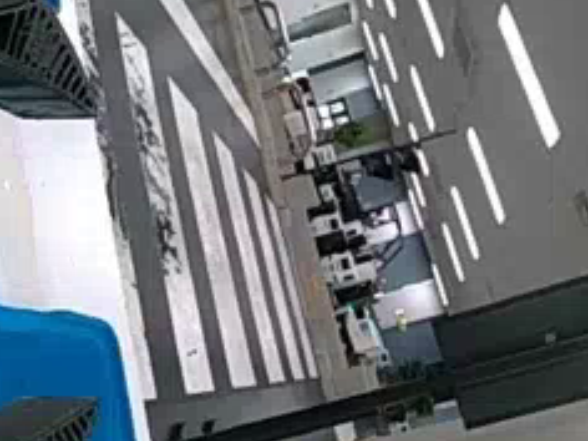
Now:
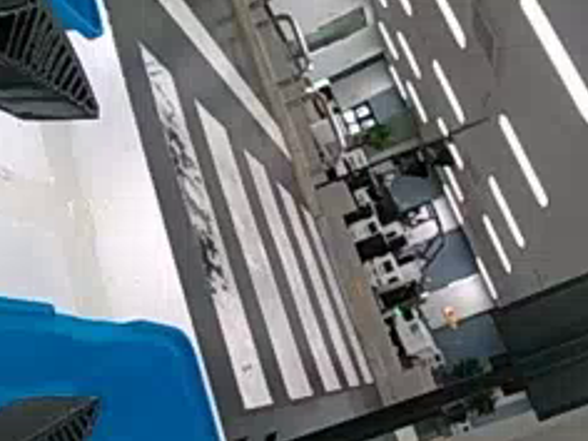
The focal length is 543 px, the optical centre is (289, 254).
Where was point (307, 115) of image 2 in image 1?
[282, 105]
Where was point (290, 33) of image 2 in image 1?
[273, 21]
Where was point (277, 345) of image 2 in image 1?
[226, 332]
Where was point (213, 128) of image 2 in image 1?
[183, 108]
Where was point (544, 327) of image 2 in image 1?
[480, 341]
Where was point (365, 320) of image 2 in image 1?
[316, 314]
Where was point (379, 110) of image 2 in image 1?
[354, 108]
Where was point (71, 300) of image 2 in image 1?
[1, 281]
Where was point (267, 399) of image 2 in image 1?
[209, 386]
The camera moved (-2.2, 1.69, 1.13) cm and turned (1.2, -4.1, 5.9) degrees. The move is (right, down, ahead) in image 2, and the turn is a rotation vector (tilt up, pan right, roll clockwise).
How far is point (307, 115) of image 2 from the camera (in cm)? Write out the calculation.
Same point in image 1: (282, 105)
Lens distortion: small
With the camera's turn undone = (282, 105) rotated by (-1.2, 4.1, -5.9) degrees = (306, 117)
Shift in y = 117 - 115 = 2 px, too small to triangulate
Depth ≈ 793.7 cm
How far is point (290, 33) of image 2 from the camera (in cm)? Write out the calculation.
Same point in image 1: (273, 21)
Lens distortion: small
With the camera's turn undone = (273, 21) rotated by (-1.2, 4.1, -5.9) degrees = (289, 35)
Shift in y = 35 - 33 = 2 px, too small to triangulate
Depth ≈ 801.3 cm
